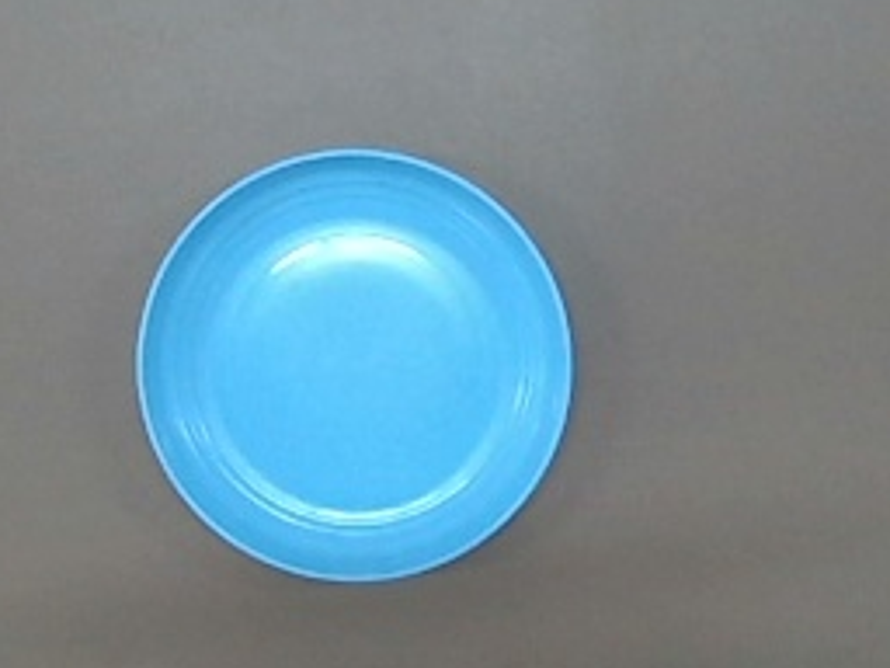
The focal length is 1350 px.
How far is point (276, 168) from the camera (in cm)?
60.9
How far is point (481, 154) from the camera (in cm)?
62.4
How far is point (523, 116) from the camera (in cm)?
62.2
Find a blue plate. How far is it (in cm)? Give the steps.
Location: (356, 370)
Edges: (203, 213), (505, 516)
Size in the image = √((505 − 203)² + (516 − 213)²) = 428 px
True size ≈ 19.6 cm
Distance = focal length × true size / size in the image = 1350 × 19.6 / 428 = 61.8 cm
